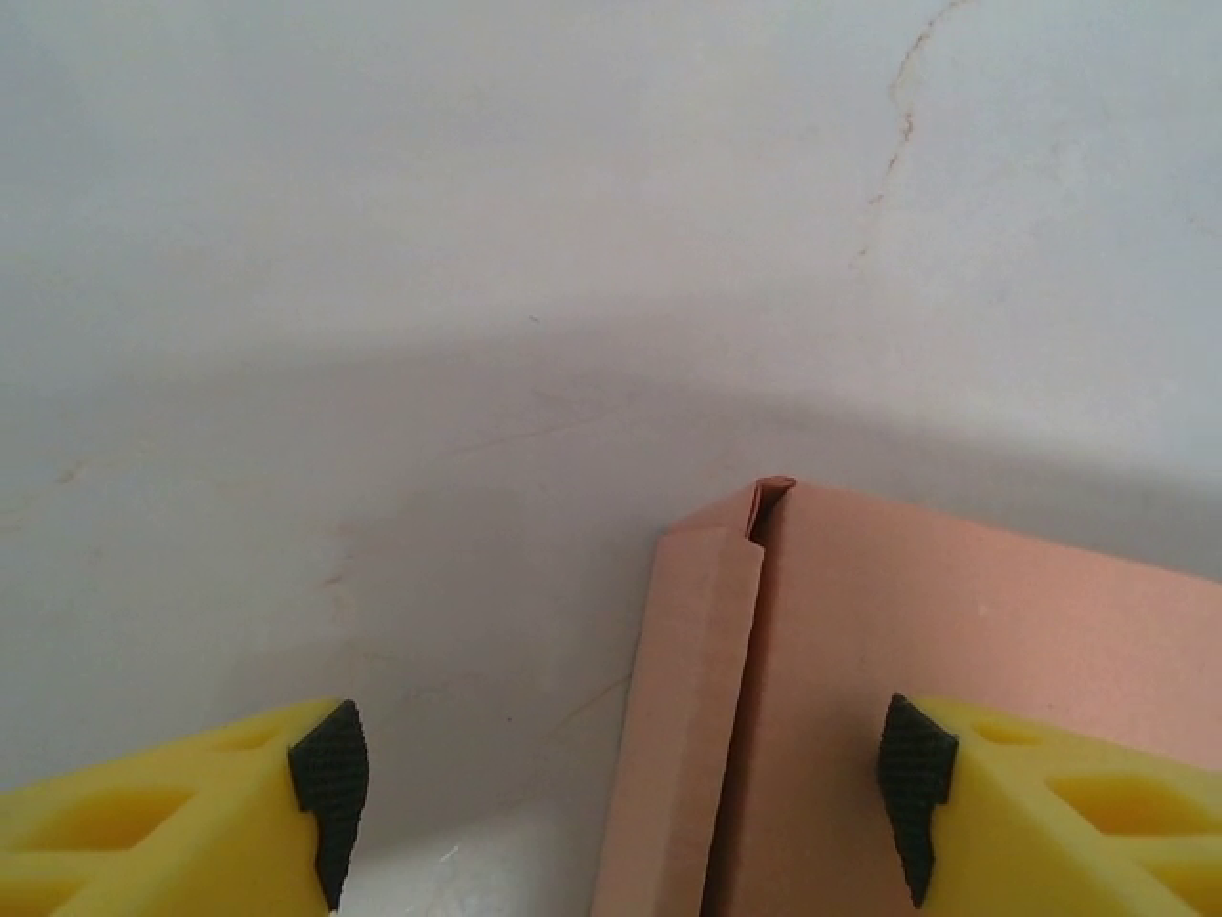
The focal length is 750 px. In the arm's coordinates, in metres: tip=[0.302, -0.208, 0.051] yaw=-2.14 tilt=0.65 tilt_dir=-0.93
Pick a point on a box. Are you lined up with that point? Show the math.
Box: at (804, 602)
Spot straight below the gripper: (572, 695)
Offset right in the picture ≈ 0.023 m
Offset up in the picture ≈ 0.016 m
Picture right, in the arm's axes = (cos(yaw), sin(yaw)) = (cos(-2.14), sin(-2.14)) = (-0.539, -0.842)
Picture up, in the arm's axes = (-sin(yaw), cos(yaw)) = (0.842, -0.539)
Move = offset right * picture right + offset up * picture up = 0.023 * (-0.539, -0.842) + 0.016 * (0.842, -0.539) = (0.001, -0.028) m
New position = tip + move = (0.302, -0.208) + (0.001, -0.028) = (0.303, -0.236) m
Distance to move = sqrt(0.001^2 + (-0.028)^2) = 0.028 m
Lined up (within 0.02 m)? 0.028 >= 0.02, so no
